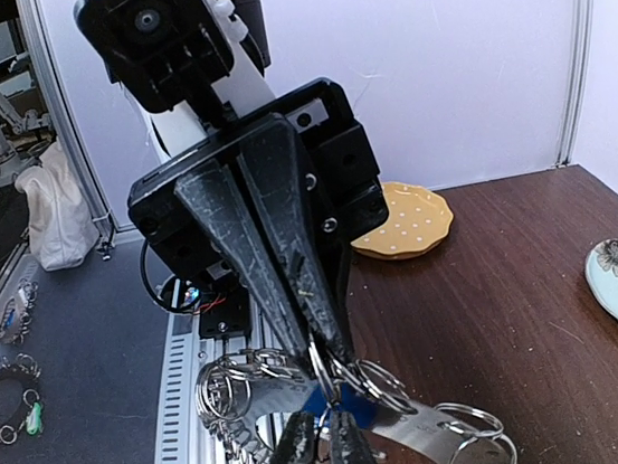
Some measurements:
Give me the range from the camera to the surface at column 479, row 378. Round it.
Approx. 37 centimeters.

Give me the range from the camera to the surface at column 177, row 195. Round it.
Approx. 13 centimeters.

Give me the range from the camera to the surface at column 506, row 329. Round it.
Approx. 42 centimeters.

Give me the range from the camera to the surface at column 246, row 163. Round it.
Approx. 13 centimeters.

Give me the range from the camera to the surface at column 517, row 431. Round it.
Approx. 31 centimeters.

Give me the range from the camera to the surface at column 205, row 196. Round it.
Approx. 12 centimeters.

